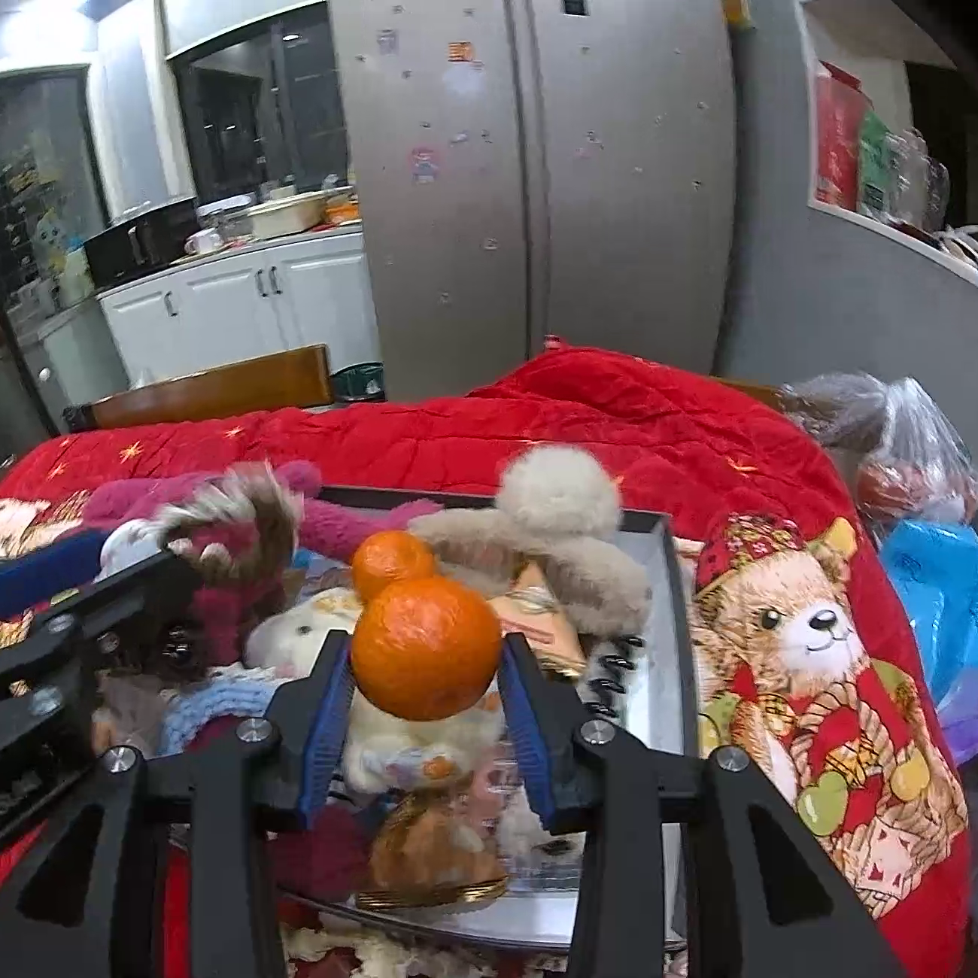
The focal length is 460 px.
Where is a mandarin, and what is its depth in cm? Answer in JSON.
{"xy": [426, 639], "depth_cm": 10.1}
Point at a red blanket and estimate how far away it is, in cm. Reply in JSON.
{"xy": [694, 450], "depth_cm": 30.2}
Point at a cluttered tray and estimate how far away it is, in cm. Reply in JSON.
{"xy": [531, 911], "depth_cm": 12.6}
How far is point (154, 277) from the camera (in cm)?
141.3
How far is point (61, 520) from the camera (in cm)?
34.4
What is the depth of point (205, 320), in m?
1.539
